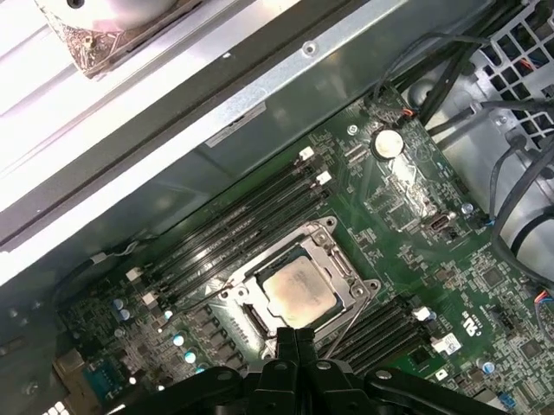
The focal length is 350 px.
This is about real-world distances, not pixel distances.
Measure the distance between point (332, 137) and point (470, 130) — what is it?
0.109 meters

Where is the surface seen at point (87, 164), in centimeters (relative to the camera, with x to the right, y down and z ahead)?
(-5.7, -1.4, 10.4)

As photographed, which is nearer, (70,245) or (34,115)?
(70,245)

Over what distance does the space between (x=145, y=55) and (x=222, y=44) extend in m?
0.064

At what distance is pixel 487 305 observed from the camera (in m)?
0.247

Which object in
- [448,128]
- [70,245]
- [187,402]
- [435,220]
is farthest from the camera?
[448,128]

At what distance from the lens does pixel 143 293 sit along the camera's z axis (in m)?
0.242

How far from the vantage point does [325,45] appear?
0.341 feet

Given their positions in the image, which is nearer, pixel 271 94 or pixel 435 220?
pixel 271 94

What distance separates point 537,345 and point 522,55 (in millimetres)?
201

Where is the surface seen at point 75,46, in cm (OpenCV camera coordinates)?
(-16.0, -13.3, 27.3)

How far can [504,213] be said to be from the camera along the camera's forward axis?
0.692 feet

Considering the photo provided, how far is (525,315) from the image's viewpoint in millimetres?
246

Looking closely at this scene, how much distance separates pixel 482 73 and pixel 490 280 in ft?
0.505

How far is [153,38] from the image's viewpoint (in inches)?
11.07

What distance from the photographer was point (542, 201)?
0.259 m

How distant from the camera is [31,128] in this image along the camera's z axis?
283 mm

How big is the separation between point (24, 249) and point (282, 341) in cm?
9.4

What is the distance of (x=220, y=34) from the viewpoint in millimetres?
281

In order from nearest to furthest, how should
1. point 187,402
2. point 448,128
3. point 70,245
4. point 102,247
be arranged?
point 187,402, point 70,245, point 102,247, point 448,128

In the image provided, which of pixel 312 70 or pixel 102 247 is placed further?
pixel 102 247

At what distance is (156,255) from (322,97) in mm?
162

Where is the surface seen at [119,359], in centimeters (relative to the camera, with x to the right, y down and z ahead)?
(-11.6, 11.1, 25.4)
